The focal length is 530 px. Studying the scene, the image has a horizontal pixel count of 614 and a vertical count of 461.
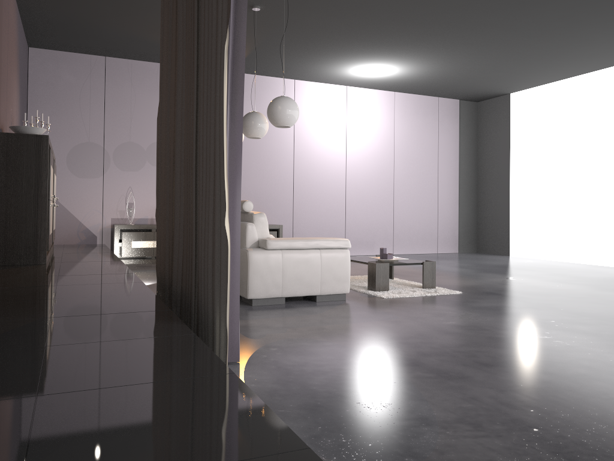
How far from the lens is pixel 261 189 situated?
8723mm

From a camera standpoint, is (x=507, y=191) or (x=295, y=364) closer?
(x=295, y=364)

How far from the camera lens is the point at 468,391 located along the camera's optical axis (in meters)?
2.27

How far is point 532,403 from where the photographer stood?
2.14m

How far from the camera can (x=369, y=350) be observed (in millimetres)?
2931

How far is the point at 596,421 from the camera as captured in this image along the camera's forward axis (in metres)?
1.95

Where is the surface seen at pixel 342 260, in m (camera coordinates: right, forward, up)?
(0.30, 4.55, -0.48)

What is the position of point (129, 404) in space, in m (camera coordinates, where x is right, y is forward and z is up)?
(-0.41, 1.24, -0.47)

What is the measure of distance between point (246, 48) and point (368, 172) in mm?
3361

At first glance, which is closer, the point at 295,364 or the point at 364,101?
the point at 295,364

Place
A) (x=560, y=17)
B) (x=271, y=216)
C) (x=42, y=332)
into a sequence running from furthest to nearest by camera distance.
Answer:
(x=271, y=216) > (x=560, y=17) > (x=42, y=332)

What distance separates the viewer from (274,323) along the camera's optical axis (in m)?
3.60

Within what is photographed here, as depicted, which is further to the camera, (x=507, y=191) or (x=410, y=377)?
(x=507, y=191)

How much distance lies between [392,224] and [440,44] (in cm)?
369

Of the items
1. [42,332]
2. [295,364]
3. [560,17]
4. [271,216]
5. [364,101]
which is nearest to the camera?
[42,332]

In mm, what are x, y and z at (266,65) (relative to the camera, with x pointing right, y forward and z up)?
(-619, 8118, 2124)

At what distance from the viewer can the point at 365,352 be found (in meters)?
2.89

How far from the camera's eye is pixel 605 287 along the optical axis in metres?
5.60

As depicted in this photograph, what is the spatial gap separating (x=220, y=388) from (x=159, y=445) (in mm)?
342

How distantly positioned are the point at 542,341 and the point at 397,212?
665 cm

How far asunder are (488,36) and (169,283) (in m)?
5.30

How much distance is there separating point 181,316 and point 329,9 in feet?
13.5

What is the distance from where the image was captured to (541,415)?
6.57ft
